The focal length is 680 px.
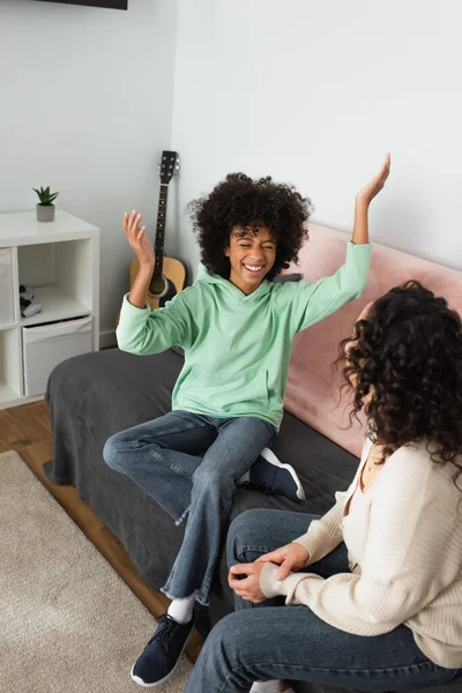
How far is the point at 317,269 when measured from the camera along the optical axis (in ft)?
7.06

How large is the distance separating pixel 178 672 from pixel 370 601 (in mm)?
719

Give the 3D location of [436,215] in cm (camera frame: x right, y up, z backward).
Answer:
(61, 39, -205)

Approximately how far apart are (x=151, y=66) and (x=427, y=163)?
143 centimetres

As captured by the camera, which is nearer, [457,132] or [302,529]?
[302,529]

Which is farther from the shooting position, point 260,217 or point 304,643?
point 260,217

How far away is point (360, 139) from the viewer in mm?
2229

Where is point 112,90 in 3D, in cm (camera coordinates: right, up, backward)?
(-49, 106, -284)

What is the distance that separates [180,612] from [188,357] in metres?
0.66

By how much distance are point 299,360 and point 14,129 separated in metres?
1.46

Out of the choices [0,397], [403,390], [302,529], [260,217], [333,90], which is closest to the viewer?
[403,390]

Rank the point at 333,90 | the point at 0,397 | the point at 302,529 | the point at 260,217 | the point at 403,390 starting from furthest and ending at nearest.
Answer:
the point at 0,397 → the point at 333,90 → the point at 260,217 → the point at 302,529 → the point at 403,390

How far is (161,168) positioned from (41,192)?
1.99 ft

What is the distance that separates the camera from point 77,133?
281cm

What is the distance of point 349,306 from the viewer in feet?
6.59

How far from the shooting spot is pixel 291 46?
2410 mm

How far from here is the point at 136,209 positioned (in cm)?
313

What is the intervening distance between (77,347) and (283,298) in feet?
3.98

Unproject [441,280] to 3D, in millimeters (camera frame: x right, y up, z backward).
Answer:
(568, 179, -1844)

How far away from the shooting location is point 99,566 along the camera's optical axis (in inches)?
76.0

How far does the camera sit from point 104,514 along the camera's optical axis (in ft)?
6.66

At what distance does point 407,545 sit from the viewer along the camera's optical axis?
42.4 inches

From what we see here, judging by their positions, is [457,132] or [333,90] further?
[333,90]
